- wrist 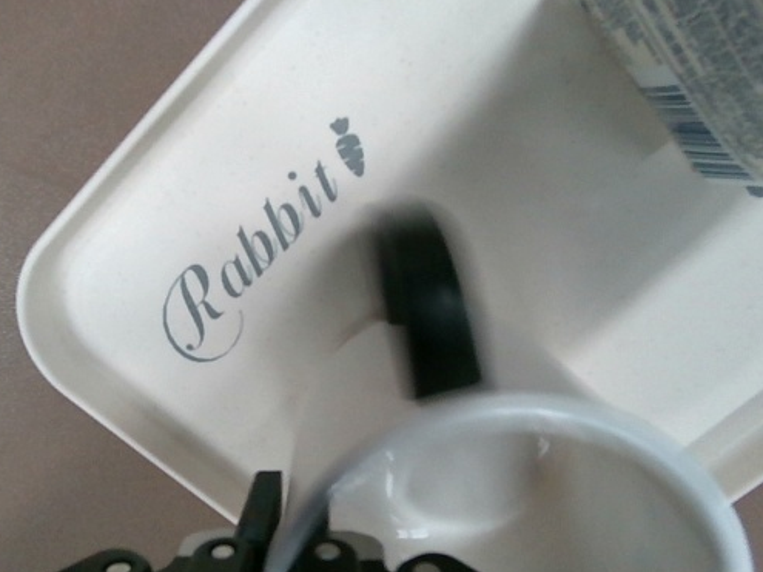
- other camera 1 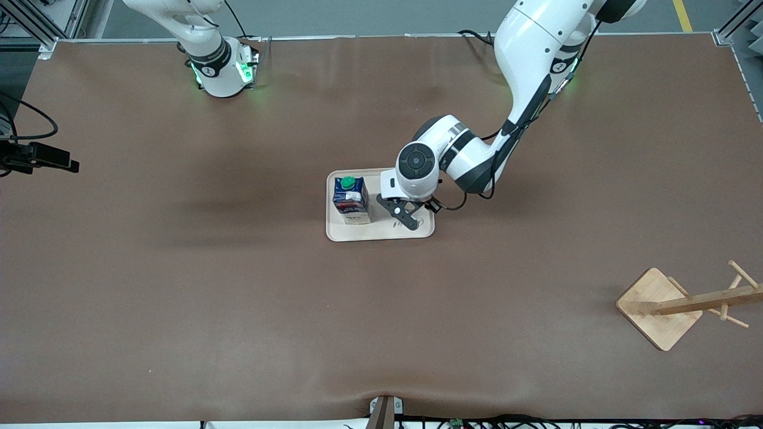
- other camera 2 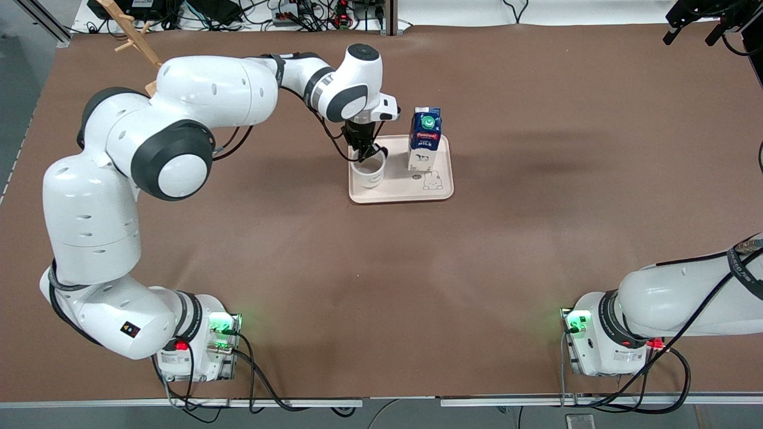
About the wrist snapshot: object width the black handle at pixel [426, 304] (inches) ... 0.6
